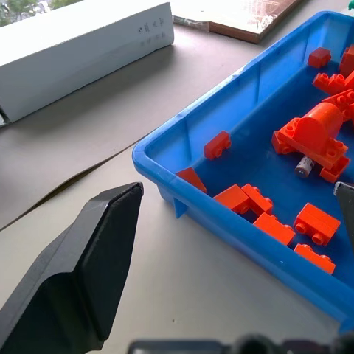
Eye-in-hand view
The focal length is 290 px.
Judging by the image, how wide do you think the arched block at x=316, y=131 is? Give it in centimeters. 4.3 centimeters
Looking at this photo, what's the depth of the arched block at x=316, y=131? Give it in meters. 0.247 meters
